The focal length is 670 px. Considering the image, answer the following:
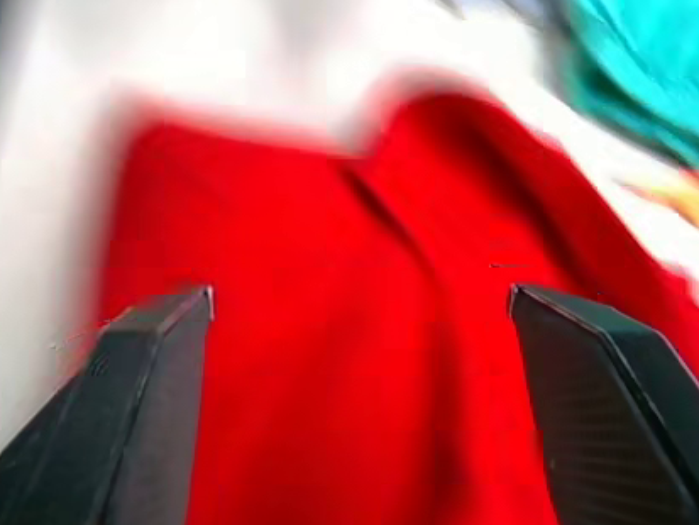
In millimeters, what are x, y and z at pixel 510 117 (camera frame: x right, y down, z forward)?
(60, -54, 247)

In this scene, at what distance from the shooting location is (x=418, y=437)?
17.0cm

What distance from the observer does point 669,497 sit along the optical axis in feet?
0.205

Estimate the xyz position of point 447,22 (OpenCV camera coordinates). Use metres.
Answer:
(0.046, -0.112, 0.308)

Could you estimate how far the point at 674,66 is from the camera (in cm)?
31.7

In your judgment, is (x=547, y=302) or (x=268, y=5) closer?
(x=547, y=302)

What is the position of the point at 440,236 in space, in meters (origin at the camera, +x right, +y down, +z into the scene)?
(0.030, -0.009, 0.224)

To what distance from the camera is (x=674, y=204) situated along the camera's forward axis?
0.294 metres

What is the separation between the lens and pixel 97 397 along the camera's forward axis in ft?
0.218

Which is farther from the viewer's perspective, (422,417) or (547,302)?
(422,417)

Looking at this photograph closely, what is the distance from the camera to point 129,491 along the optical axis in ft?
0.204

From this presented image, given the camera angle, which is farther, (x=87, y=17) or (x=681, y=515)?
(x=87, y=17)

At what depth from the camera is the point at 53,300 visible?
17.6 centimetres

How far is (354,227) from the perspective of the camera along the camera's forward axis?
21.7 cm

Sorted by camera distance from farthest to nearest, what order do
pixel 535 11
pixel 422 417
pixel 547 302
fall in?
pixel 535 11, pixel 422 417, pixel 547 302

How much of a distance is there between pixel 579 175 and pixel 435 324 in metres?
0.085

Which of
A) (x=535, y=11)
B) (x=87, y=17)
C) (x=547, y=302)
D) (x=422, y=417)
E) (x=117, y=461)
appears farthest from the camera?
(x=535, y=11)

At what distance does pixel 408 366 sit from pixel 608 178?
155 millimetres

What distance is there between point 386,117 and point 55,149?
11.7 centimetres

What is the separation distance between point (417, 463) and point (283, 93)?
0.143 metres

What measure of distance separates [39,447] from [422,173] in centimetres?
19.0

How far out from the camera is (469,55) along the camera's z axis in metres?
0.298

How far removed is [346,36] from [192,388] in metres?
0.223
